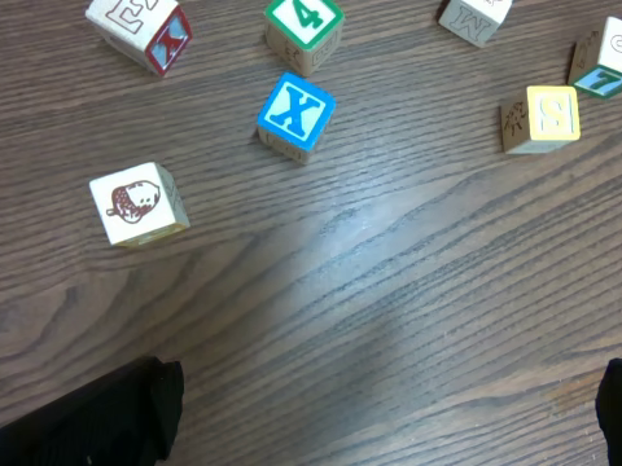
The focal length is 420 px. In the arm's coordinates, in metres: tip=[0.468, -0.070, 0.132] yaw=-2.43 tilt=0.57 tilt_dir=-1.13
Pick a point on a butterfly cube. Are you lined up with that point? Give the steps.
Butterfly cube: at (612, 51)
Going straight down, the gripper lands at: (328, 318)
Gap right in the image ~ 0.159 m
Gap up in the image ~ 0.154 m
Image right, in the arm's axes = (cos(yaw), sin(yaw)) = (cos(-2.43), sin(-2.43)) = (-0.757, -0.653)
Image up, in the arm's axes = (-sin(yaw), cos(yaw)) = (0.653, -0.757)
Move = gap right * image right + gap up * image up = 0.159 * (-0.757, -0.653) + 0.154 * (0.653, -0.757) = (-0.020, -0.220) m
Target = tip + move = (0.468, -0.070) + (-0.020, -0.220) = (0.448, -0.290) m
Distance to move = sqrt((-0.020)**2 + (-0.220)**2) = 0.221 m
Lined up (within 0.02 m)? 0.221 >= 0.02, so no
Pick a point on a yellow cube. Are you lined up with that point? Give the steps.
Yellow cube: at (541, 115)
Going straight down, the gripper lands at: (328, 318)
Gap right in the image ~ 0.112 m
Gap up in the image ~ 0.111 m
Image right, in the arm's axes = (cos(yaw), sin(yaw)) = (cos(-2.43), sin(-2.43)) = (-0.757, -0.653)
Image up, in the arm's axes = (-sin(yaw), cos(yaw)) = (0.653, -0.757)
Move = gap right * image right + gap up * image up = 0.112 * (-0.757, -0.653) + 0.111 * (0.653, -0.757) = (-0.012, -0.157) m
Target = tip + move = (0.468, -0.070) + (-0.012, -0.157) = (0.456, -0.227) m
Distance to move = sqrt((-0.012)**2 + (-0.157)**2) = 0.157 m
Lined up (within 0.02 m)? 0.157 >= 0.02, so no
